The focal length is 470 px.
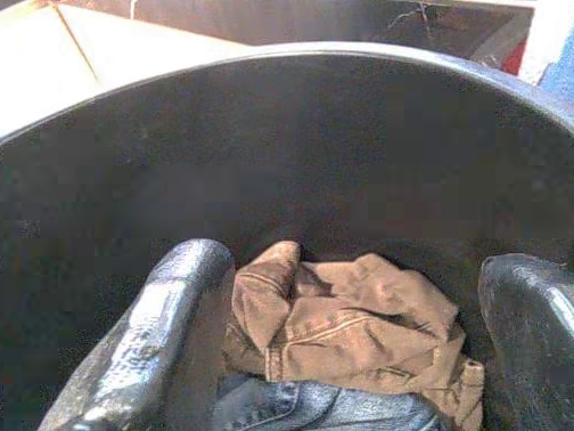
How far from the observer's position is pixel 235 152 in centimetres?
27.9

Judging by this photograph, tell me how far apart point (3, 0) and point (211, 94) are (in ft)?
2.921

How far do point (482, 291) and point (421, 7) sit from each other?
408 mm

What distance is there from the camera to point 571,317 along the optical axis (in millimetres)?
66

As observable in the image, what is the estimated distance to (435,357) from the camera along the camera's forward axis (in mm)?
258

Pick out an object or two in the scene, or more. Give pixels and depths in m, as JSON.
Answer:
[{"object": "tan garment", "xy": [349, 311], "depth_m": 0.277}]

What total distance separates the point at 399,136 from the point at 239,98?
89mm

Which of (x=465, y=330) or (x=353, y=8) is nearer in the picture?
(x=465, y=330)

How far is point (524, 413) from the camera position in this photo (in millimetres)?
80

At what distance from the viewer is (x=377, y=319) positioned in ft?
0.869

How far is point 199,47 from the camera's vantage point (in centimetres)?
74.6

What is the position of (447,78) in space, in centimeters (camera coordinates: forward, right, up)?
(18.8, 6.6, 5.7)

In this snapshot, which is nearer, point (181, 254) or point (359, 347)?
point (181, 254)

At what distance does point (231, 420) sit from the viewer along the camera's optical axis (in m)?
0.275

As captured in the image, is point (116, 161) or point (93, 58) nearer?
point (116, 161)

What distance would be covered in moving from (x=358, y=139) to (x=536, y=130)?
100mm

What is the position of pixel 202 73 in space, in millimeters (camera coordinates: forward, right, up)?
(248, -44, 75)

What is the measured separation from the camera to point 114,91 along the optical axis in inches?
9.94
